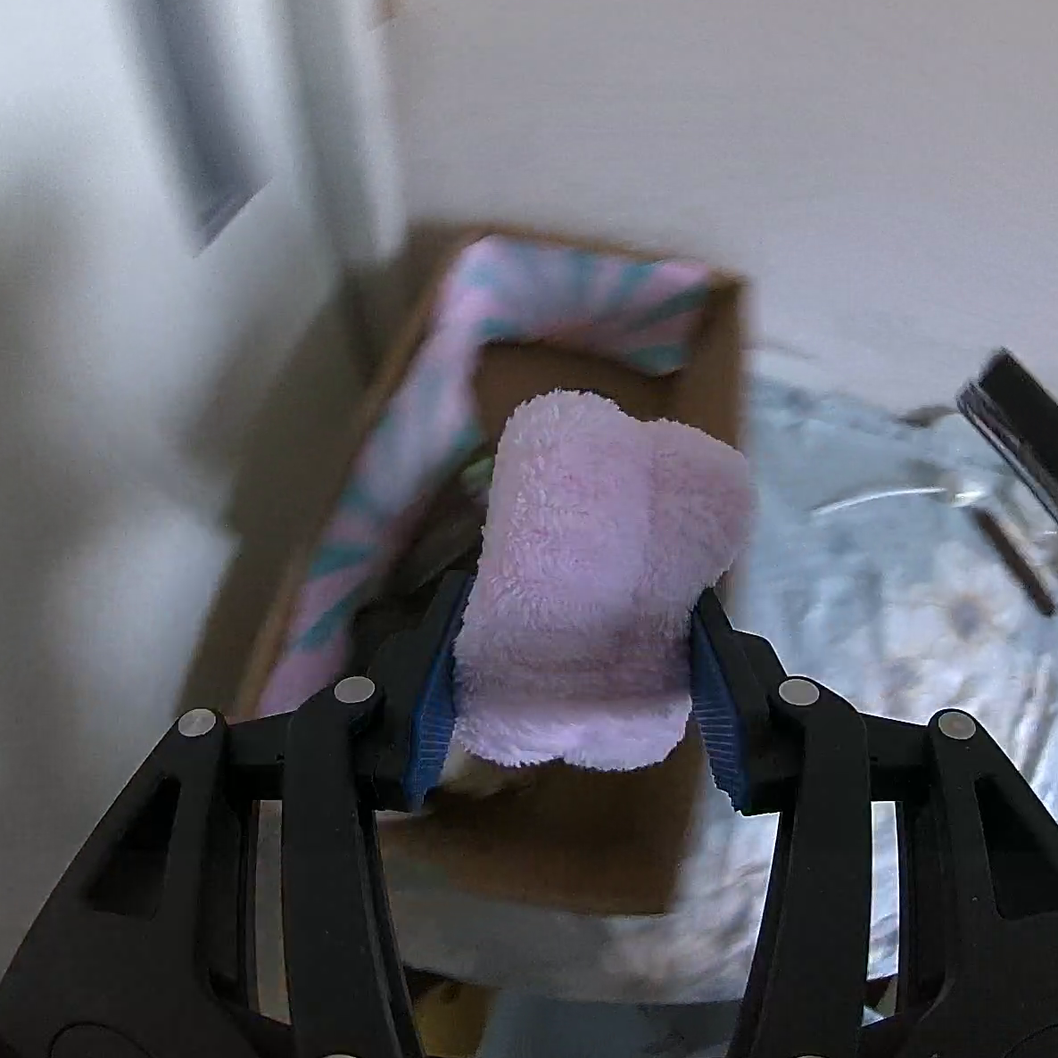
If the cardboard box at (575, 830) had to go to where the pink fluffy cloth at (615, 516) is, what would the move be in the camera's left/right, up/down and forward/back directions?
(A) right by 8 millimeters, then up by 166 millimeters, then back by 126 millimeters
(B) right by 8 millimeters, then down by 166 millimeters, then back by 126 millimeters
A
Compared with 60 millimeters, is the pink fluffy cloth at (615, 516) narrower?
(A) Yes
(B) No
A
